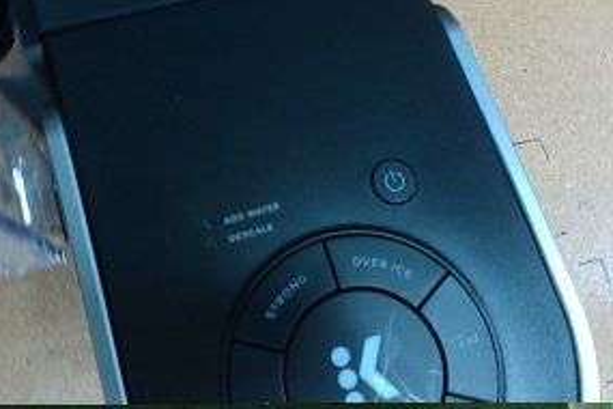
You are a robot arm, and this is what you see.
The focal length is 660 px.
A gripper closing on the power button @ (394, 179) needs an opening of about 1.1 centimetres.
